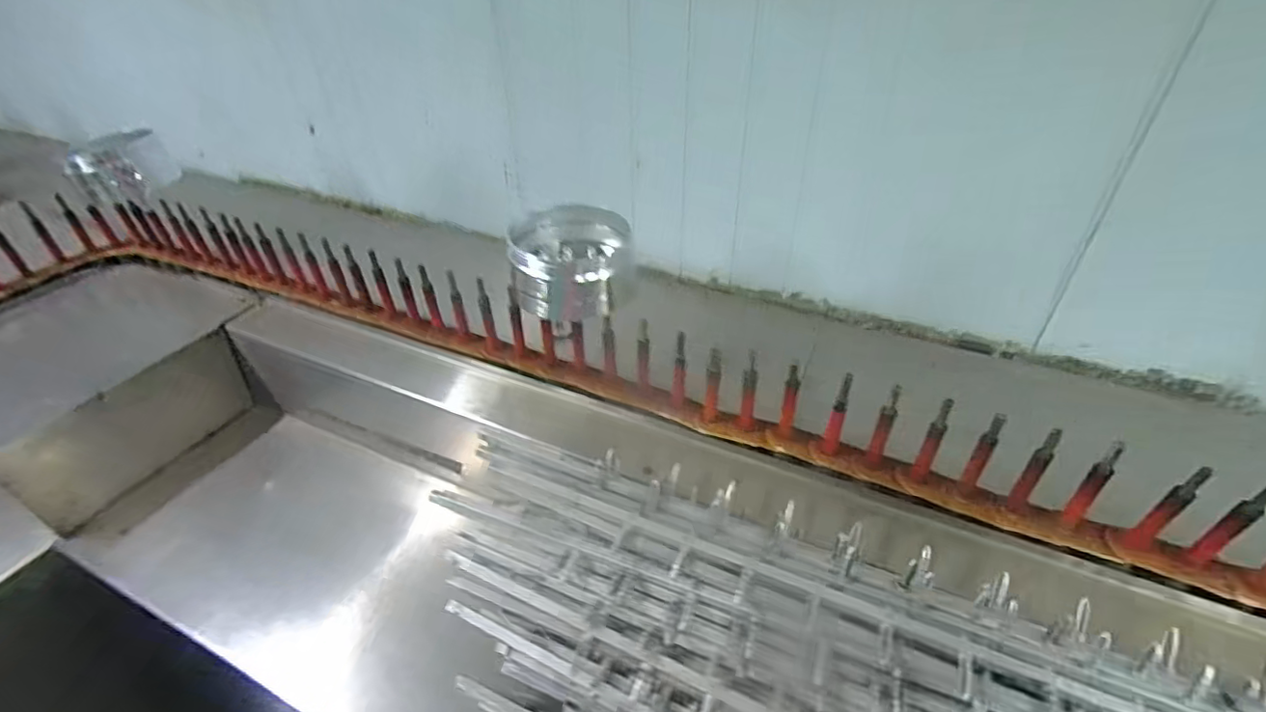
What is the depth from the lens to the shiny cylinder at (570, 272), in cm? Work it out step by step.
Edges: (509, 264), (633, 264)
Physical span across the view ≈ 15.9 cm
Span in pixels = 633 − 509 = 124 px
Focal length ≈ 570 px
Distance = focal length × physical span ÷ span in pixels = 570 × 15.9 ÷ 124 = 73.1 cm
